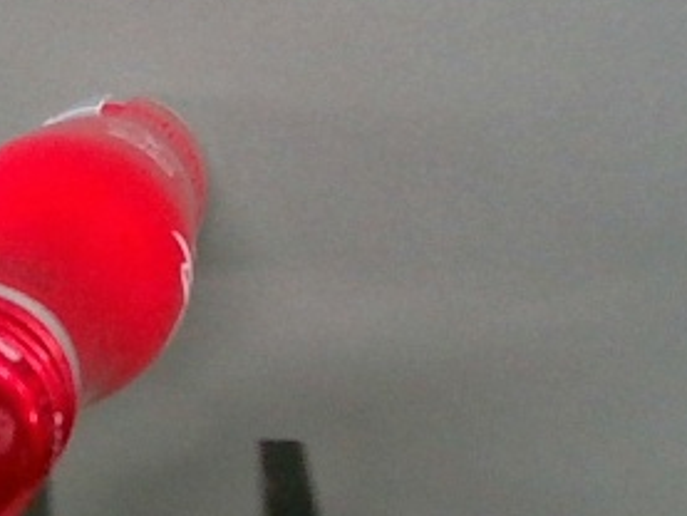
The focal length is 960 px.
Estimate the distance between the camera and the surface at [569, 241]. About 30.7 centimeters
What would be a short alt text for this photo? Red bottle on a grey surface
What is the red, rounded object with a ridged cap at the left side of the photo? Bottle
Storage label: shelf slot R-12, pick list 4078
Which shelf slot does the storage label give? R-12
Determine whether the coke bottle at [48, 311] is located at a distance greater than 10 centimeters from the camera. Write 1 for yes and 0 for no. 1
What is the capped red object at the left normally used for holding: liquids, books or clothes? Liquids
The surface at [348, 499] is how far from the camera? About 31.7 centimeters
